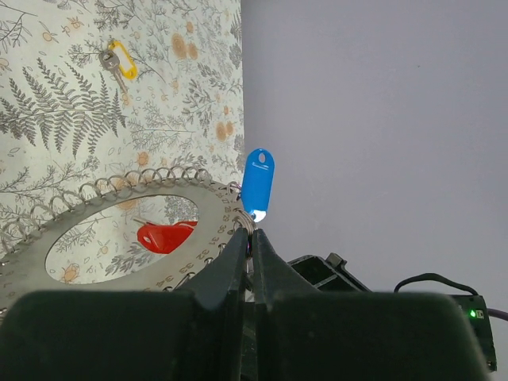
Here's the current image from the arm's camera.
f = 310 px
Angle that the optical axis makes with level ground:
23°
